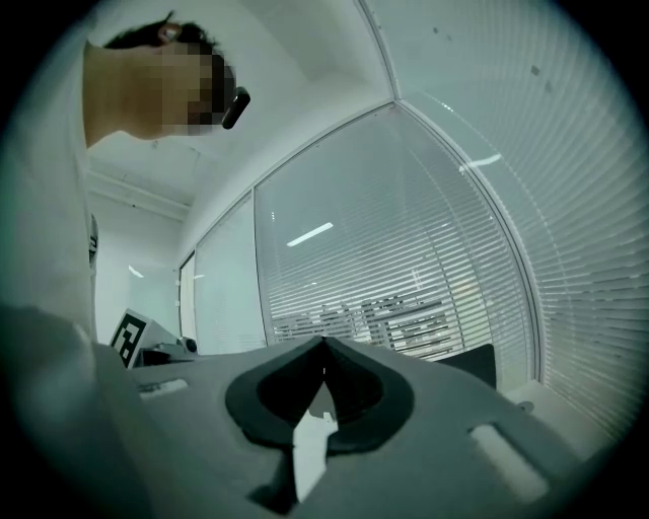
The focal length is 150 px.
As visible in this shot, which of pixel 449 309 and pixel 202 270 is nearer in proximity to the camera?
pixel 449 309

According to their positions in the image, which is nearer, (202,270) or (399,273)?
(399,273)

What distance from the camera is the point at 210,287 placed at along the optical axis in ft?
3.920

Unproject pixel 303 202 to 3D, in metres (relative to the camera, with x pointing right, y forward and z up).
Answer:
(-0.124, 0.834, 0.325)

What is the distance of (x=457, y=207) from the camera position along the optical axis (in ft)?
1.570

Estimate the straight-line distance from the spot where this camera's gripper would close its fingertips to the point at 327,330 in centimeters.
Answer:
58.7

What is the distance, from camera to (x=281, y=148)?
41.48 inches

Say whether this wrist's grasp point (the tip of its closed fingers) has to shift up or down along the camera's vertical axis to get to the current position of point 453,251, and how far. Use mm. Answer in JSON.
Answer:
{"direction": "up", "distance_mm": 81}

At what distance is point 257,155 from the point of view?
121.5 cm

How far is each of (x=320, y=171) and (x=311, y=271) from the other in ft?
1.894

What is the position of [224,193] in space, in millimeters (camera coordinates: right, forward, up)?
(-1060, 1368, 699)

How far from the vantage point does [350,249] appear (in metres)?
0.657

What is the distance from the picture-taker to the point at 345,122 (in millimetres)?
804

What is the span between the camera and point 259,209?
40.25 inches

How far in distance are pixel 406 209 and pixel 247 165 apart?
4.771ft

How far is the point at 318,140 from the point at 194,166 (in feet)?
6.758

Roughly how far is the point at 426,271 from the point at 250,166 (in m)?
1.567

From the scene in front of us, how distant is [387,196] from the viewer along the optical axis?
2.039ft

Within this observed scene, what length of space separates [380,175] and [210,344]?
1.786 meters

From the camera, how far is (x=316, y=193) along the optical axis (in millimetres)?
803

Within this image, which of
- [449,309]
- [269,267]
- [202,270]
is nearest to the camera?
[449,309]

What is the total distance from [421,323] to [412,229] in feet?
1.181

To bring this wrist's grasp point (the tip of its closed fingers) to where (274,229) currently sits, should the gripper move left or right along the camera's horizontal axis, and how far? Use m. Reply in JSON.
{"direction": "left", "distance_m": 0.306}

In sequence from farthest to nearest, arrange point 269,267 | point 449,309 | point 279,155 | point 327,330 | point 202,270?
point 202,270, point 279,155, point 269,267, point 327,330, point 449,309

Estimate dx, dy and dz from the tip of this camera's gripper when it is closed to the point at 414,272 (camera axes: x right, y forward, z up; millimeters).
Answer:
(339, 420, 6)

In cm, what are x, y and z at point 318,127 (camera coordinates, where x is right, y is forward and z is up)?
(-4.8, 91.0, 96.2)

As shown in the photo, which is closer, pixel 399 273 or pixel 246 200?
pixel 399 273
